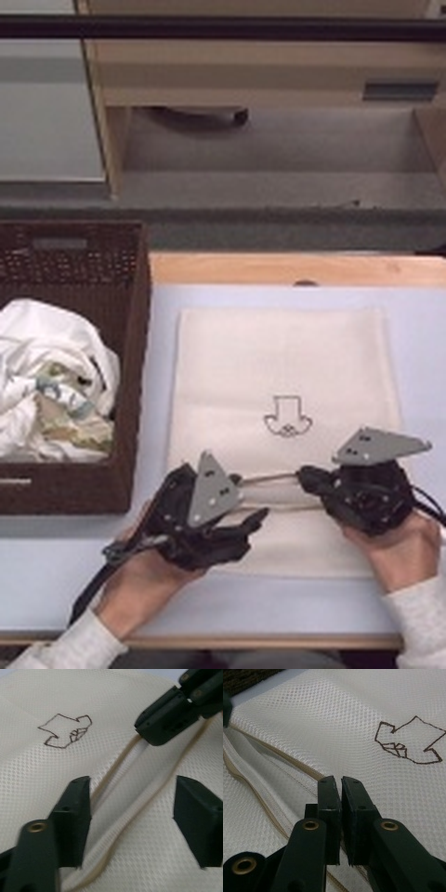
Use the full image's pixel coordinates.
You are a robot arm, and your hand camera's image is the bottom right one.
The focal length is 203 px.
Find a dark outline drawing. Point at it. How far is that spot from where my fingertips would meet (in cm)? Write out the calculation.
Where the fingertips would meet: pixel (337, 792), depth ≈ 11.2 cm
Dark outline drawing: pixel (410, 742), depth ≈ 17.5 cm
Ahead = object depth - fingertip depth = 17.5 - 11.2 = 6.3 cm
Right of the fingertips ≈ 6.9 cm
Down from the fingertips ≈ -3.9 cm
Straight-line distance = √(ahead² + right² + down²) = √(6.3² + 6.9² + (-3.9)²) = 10.1 cm
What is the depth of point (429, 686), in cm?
22.1
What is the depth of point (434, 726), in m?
0.18
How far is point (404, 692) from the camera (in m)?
0.22
